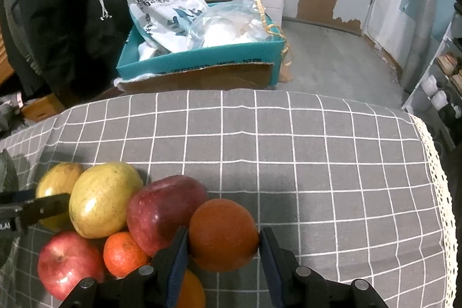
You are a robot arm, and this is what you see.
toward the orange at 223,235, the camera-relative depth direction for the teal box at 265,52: closer
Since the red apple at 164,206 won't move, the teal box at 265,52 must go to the left in the image to meet it.
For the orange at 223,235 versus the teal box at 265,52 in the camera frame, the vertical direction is down.
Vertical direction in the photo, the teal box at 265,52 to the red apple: down.
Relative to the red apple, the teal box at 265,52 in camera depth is farther.
